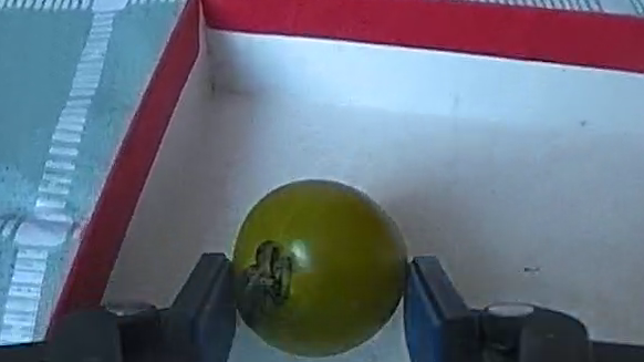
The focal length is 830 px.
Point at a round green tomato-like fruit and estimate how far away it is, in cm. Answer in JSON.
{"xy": [320, 258], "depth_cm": 13.9}
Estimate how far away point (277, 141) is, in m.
0.220
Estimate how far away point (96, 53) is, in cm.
25.5
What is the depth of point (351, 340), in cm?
14.6
